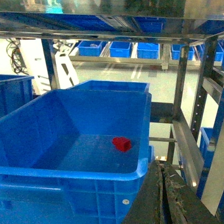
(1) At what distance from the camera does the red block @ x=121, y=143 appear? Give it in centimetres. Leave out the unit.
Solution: 64.0
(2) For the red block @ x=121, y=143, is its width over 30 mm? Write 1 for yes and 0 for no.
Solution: 1
